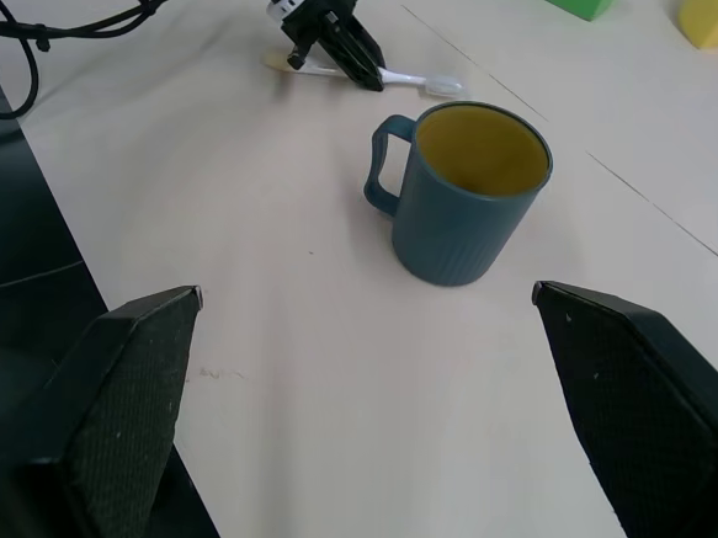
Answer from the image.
From the camera, how far is the point at column 59, row 115? -> 37.8 cm.
From the camera, how far is the point at column 227, row 147? -> 37.7 cm.
From the camera, how far is the point at column 413, row 37? -> 49.7 cm.
From the camera, how far is the point at column 341, row 433? -> 26.7 cm.
From the camera, how far is the point at column 62, row 121? -> 37.5 cm.
